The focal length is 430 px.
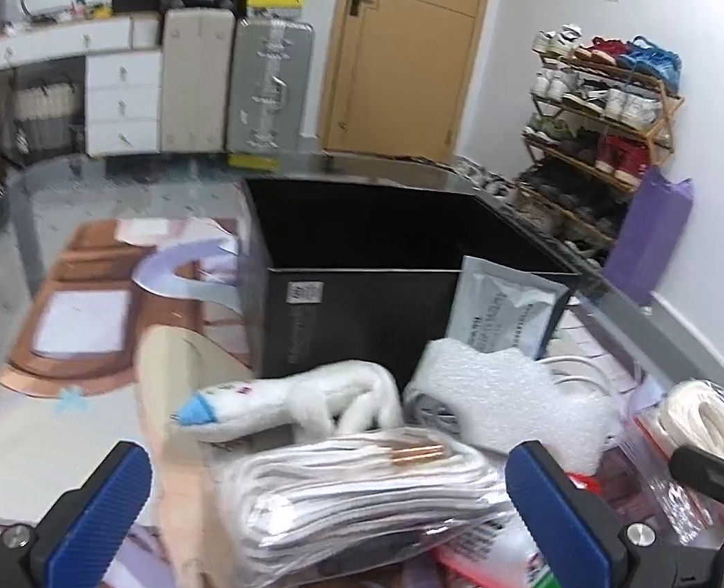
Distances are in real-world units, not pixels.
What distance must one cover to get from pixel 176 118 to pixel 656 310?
7.200ft

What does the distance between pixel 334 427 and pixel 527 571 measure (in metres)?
0.10

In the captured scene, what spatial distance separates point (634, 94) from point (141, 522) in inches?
68.72

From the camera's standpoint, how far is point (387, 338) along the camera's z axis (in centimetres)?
20.4

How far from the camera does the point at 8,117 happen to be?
1.45 m

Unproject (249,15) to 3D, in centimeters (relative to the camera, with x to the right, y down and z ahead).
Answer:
(-47.5, -126.2, 155.6)

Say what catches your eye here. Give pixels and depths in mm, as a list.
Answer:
- box (401, 291): 190 mm
- door (416, 7): 2085 mm

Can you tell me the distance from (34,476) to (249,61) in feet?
6.11

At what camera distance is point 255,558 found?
0.10m

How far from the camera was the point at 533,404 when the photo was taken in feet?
0.51

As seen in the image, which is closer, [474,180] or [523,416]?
[523,416]

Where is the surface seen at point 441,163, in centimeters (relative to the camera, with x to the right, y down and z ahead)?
(54.4, -88.1, 274.2)

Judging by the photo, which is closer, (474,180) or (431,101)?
(474,180)

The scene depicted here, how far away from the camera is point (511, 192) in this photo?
79.14 inches

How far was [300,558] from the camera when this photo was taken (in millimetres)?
109

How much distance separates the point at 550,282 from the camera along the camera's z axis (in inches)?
8.21

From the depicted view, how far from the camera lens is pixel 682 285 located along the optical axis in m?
1.32

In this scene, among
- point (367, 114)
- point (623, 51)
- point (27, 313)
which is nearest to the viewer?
point (27, 313)
